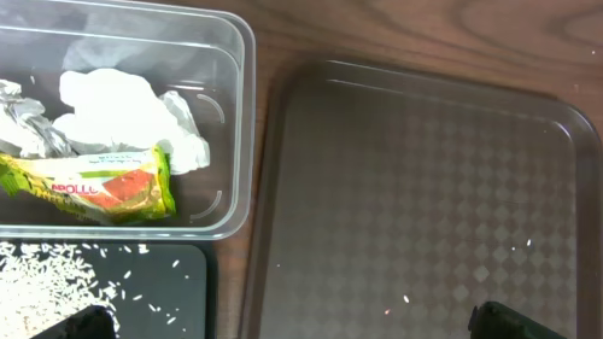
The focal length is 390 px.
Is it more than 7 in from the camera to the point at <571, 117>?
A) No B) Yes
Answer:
B
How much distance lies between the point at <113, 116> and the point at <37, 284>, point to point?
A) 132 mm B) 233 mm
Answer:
A
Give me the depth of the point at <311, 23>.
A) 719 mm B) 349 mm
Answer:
B
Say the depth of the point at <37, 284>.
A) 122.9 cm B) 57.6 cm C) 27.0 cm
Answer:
C
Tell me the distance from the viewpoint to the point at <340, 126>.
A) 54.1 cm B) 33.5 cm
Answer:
B
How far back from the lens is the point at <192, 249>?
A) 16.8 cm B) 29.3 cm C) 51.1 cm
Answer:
B
